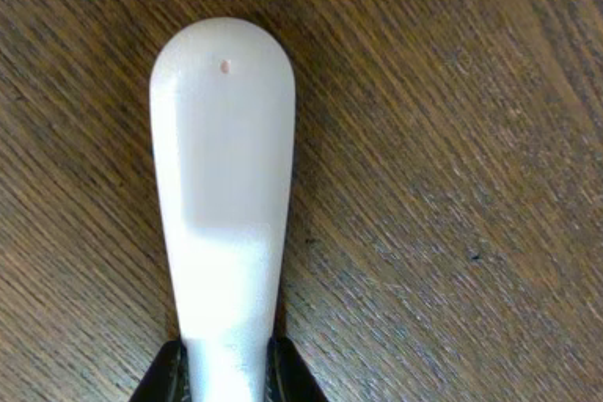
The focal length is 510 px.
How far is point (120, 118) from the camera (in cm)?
8.2
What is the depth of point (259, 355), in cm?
9.3
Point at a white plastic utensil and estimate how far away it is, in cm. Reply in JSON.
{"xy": [222, 76], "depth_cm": 7.5}
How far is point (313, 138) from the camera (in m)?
0.09
